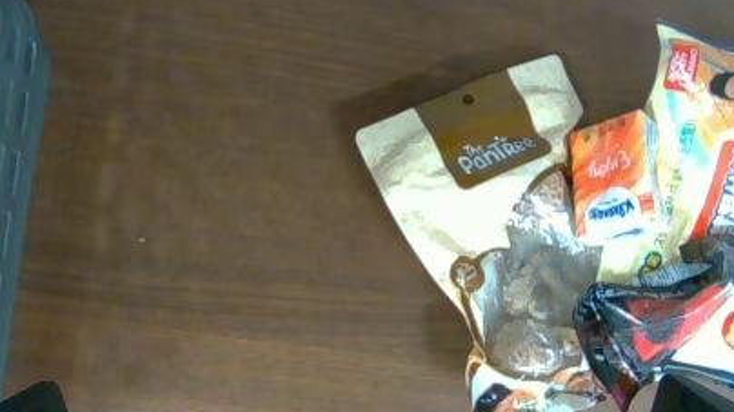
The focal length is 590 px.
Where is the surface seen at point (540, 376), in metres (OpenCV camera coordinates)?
(0.106, 0.104, 0.361)

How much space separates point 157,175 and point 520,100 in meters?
0.25

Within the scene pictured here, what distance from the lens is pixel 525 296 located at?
0.37 meters

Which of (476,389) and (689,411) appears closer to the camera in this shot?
(689,411)

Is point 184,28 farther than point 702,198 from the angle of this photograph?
Yes

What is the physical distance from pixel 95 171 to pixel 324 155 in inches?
6.07

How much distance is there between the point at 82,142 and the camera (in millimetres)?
396

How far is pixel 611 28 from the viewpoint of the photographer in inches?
16.50

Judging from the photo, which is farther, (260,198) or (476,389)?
(260,198)

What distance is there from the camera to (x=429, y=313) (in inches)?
15.57

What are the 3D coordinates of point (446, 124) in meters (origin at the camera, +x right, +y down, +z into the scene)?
(0.050, -0.052, 0.375)

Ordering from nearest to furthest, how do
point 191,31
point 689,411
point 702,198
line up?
point 689,411, point 702,198, point 191,31

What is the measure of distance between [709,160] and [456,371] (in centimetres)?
20.9

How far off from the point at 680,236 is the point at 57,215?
0.41 metres

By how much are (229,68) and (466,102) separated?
0.533 ft

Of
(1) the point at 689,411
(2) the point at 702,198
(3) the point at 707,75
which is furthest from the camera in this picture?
(2) the point at 702,198

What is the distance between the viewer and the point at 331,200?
39.9cm

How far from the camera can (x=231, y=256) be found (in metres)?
0.39

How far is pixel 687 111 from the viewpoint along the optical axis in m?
0.36

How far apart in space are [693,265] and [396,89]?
21.8cm

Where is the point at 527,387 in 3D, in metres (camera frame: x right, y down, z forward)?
(0.099, 0.111, 0.362)

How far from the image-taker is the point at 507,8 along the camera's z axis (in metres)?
0.42

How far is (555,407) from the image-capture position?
1.207 feet
